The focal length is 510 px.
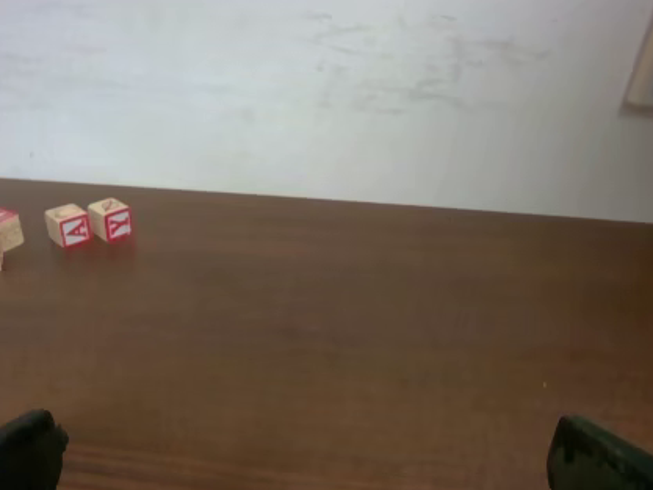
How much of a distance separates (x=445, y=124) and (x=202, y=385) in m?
0.403

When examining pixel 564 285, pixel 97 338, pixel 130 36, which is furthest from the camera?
pixel 130 36

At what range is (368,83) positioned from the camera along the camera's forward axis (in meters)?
0.564

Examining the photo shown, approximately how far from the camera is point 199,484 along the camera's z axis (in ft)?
0.892

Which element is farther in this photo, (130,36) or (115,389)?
(130,36)

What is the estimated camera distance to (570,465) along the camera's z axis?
90 mm

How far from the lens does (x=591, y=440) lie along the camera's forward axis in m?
0.084

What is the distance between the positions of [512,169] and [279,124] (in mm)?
280

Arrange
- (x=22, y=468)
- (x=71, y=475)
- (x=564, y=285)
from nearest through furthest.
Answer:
(x=22, y=468), (x=71, y=475), (x=564, y=285)

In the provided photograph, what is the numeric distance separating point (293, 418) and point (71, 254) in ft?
0.941

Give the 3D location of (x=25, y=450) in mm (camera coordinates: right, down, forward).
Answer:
(-50, 34, 81)

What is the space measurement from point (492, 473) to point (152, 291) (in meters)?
0.293

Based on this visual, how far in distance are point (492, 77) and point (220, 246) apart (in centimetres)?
34.4

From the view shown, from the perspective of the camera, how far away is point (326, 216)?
588mm

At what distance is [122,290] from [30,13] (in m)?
0.337

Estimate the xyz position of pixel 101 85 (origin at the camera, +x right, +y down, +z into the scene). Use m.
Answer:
(-0.256, -0.181, 0.564)

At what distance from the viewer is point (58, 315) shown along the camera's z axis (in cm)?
38.9

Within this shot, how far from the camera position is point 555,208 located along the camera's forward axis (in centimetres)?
63.5

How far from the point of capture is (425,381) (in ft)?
1.178

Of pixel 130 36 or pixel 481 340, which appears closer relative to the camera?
pixel 481 340

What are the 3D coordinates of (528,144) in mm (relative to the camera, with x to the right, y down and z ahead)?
(232, -115, 596)

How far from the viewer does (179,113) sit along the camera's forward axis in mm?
580

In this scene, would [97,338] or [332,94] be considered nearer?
[97,338]
